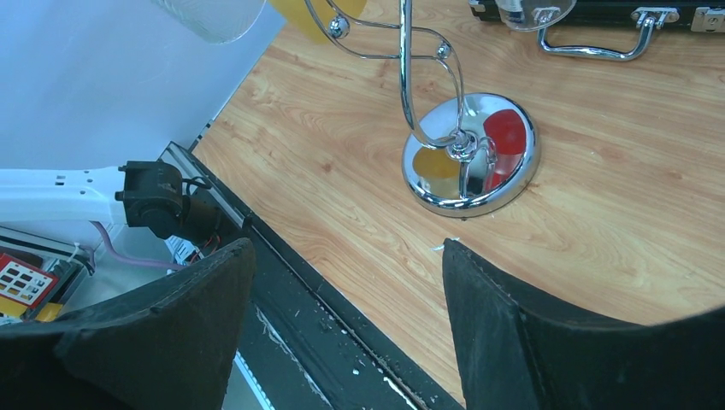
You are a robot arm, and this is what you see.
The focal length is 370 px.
Question: The distance from the gripper fingertips to the case handle seen at (651, 16) is what? Report lengths in cm. A rough figure will do. Number only.
Answer: 37

